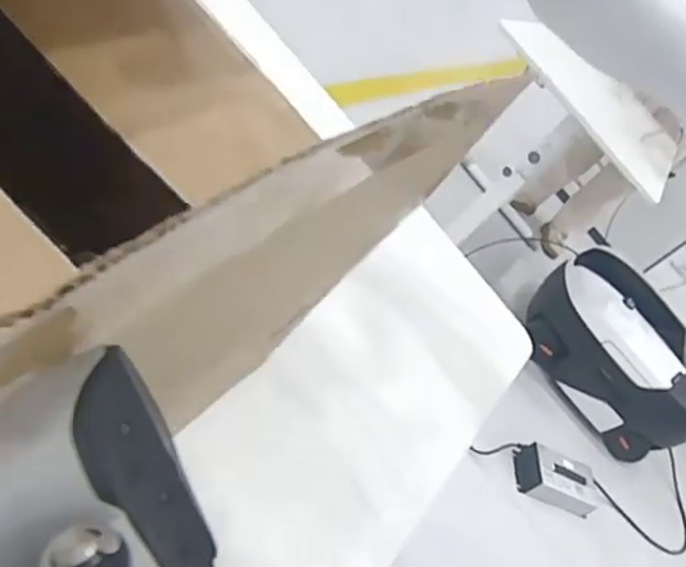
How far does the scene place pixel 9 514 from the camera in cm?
8.6

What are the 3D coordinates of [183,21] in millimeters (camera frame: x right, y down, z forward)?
(-86, -141, 366)

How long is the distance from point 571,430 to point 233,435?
5.537ft

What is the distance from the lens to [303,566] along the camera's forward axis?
384mm

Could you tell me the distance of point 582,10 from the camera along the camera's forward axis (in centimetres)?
41.0

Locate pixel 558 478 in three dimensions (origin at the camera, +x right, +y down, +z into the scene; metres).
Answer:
(0.578, 0.524, 1.554)

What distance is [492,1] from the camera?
454.2cm

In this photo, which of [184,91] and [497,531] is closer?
[184,91]

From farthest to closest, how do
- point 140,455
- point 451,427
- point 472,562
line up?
point 472,562
point 451,427
point 140,455

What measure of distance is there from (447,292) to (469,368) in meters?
0.105

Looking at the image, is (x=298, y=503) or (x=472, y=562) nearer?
(x=298, y=503)

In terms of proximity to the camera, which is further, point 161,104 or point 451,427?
point 451,427

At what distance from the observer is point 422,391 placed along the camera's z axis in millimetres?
573

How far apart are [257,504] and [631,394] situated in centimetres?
169.5

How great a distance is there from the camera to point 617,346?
1.801 m

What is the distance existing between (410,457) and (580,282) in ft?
5.270

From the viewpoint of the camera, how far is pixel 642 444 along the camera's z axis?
1874 millimetres

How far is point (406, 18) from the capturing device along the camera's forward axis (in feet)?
11.091

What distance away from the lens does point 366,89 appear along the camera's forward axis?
8.816 feet

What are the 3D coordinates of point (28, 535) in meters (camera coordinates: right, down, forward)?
(-0.043, 0.034, 0.086)

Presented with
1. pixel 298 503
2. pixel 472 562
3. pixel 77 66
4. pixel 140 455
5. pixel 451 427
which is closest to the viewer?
pixel 140 455

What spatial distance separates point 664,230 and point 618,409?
162.2cm

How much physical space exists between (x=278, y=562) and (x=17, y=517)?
0.322m
